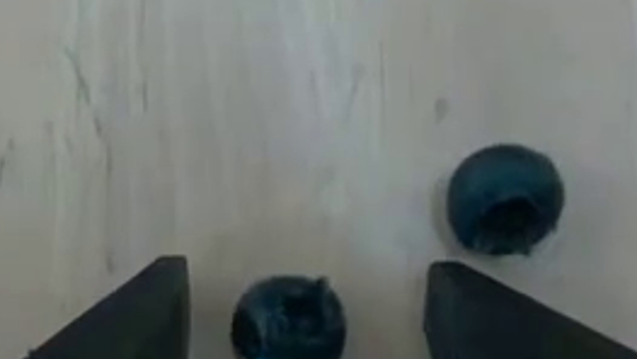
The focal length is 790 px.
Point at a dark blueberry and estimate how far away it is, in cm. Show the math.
Position in the image: (289, 318)
Endpoints: (231, 332), (345, 332)
Size in pixels = 345 - 231 = 114 px
Physical size ≈ 1.5 cm
Distance = focal length × physical size / size in pixels = 790 × 1.5 / 114 = 10.4 cm
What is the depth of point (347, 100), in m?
0.116
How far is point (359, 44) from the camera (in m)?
0.118
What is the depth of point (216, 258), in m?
0.112
